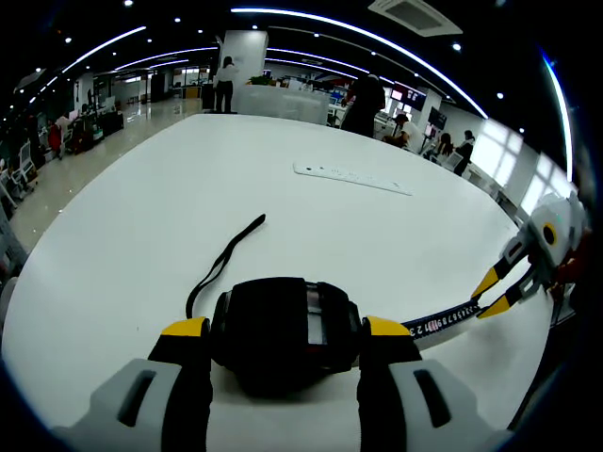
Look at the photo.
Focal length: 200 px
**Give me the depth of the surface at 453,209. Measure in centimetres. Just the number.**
45.6

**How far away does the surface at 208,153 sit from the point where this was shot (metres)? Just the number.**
0.389

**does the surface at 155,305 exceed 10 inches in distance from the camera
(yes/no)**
no

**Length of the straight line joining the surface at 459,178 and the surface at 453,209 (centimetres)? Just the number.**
82.8

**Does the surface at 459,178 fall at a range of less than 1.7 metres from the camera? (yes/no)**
yes

